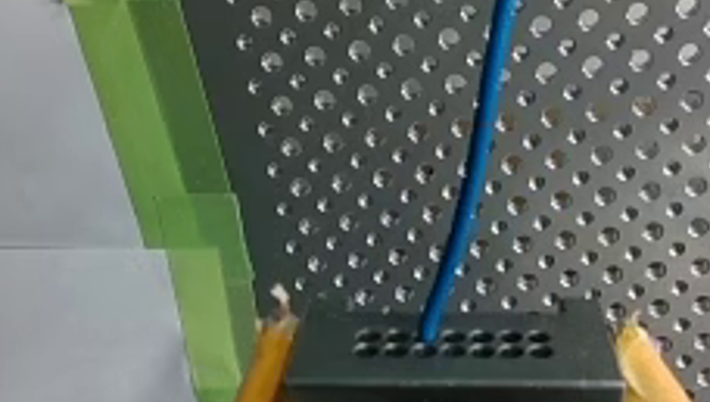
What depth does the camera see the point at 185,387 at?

499 millimetres

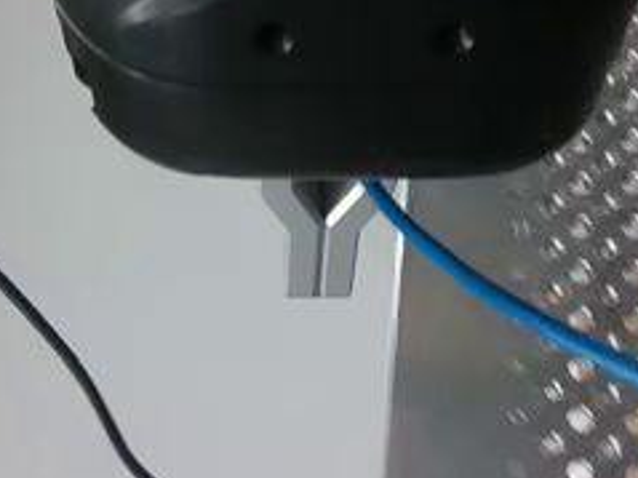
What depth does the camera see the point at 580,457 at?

312 millimetres

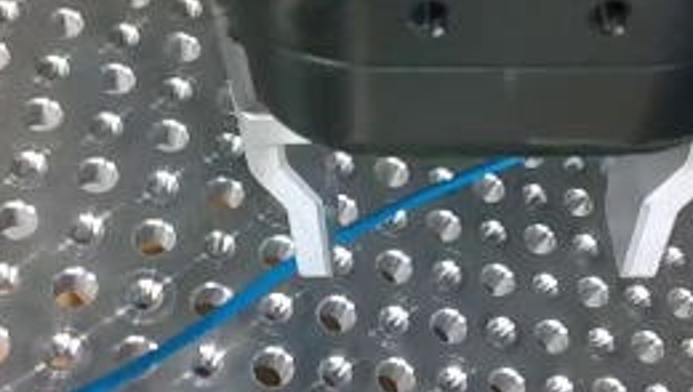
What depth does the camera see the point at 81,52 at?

207 millimetres

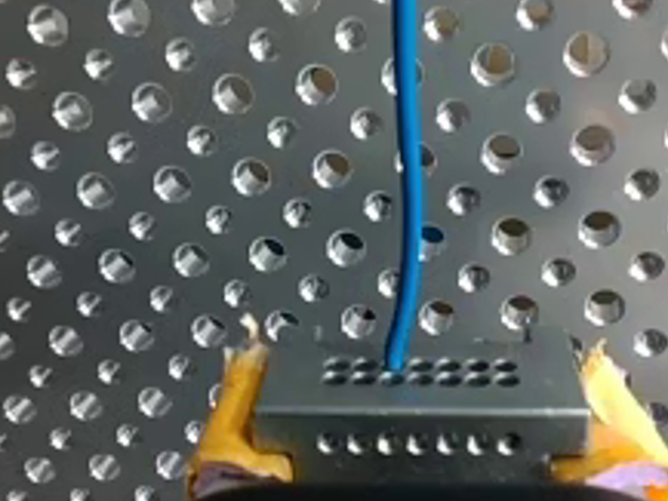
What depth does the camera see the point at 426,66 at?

203 millimetres

